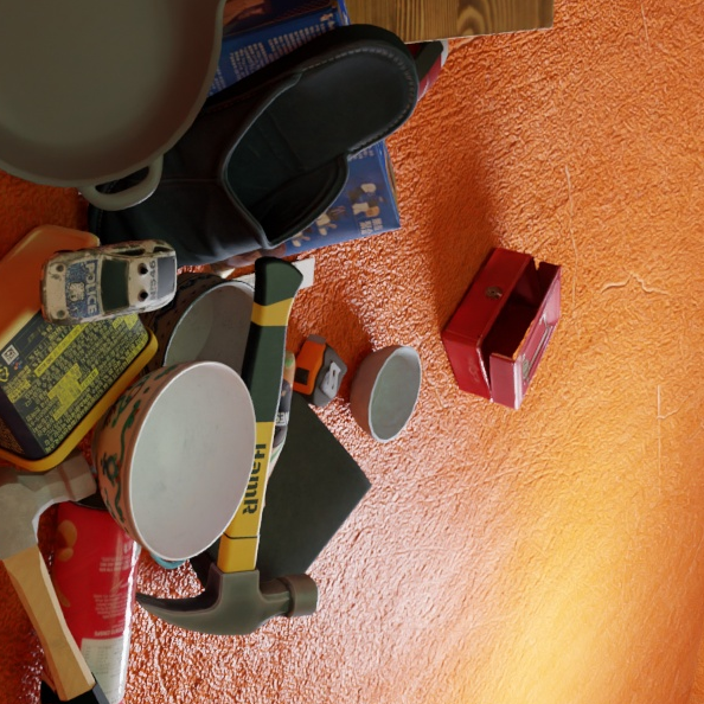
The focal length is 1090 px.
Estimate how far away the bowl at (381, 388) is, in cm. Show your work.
Opposite edges: (387, 346), (387, 441)
Real span parallel to the image plane ≈ 10.2 cm
Span in pixels = 441 - 346 = 95 px
Depth = focal length × real span / span in pixels = 1090 × 10.2 / 95 = 117.0 cm
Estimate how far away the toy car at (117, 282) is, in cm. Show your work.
Opposite edges: (40, 292), (177, 272)
Real span parallel to the image plane ≈ 9.0 cm
Span in pixels = √((177 - 40)² + (292 - 272)²) = 138 px
Depth = focal length × real span / span in pixels = 1090 × 9.0 / 138 = 71.1 cm
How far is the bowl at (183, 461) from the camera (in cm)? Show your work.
Opposite edges: (181, 363), (181, 561)
Real span parallel to the image plane ≈ 14.5 cm
Span in pixels = 561 - 363 = 198 px
Depth = focal length × real span / span in pixels = 1090 × 14.5 / 198 = 79.8 cm
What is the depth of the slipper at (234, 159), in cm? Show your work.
Opposite edges: (171, 244), (394, 34)
Real span parallel to the image plane ≈ 20.7 cm
Span in pixels = √((394 - 171)² + (244 - 34)²) = 306 px
Depth = focal length × real span / span in pixels = 1090 × 20.7 / 306 = 73.7 cm
